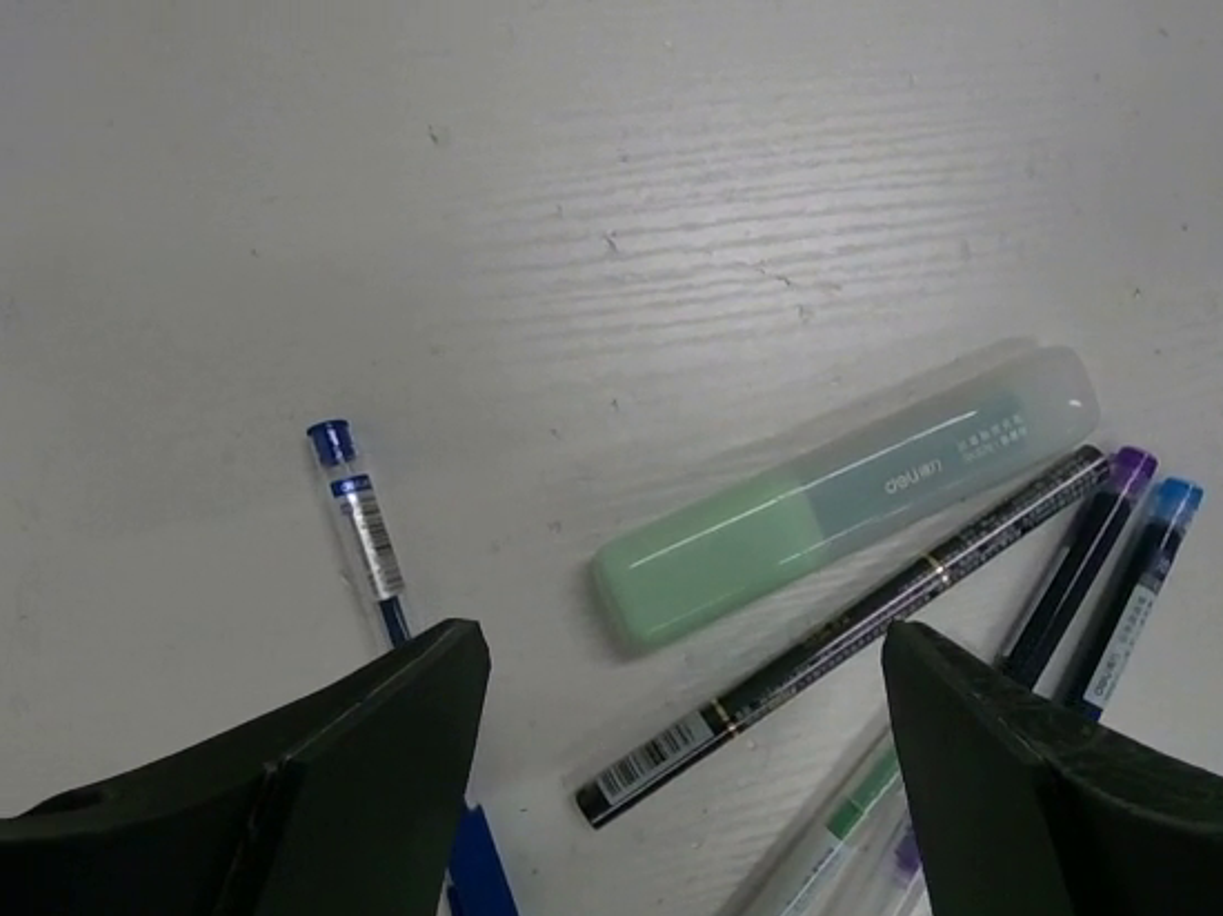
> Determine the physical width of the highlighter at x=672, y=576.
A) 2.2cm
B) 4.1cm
A
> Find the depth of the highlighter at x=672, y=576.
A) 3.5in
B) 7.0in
B
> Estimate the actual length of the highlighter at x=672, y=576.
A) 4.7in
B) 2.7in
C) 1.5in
A
